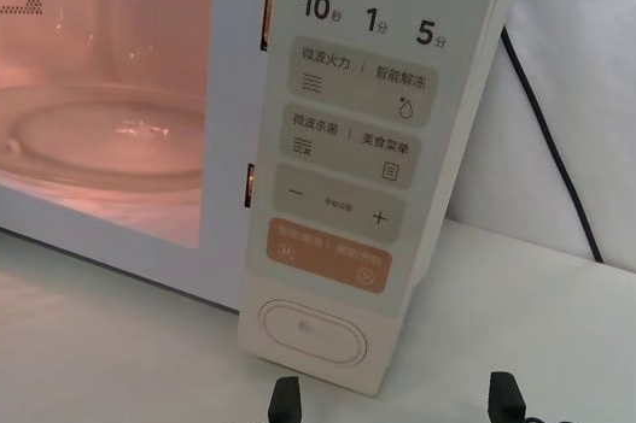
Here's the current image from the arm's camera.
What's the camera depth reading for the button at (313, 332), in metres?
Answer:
The camera is 0.240 m from the button at (313, 332).
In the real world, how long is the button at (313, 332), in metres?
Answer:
0.057 m or so.
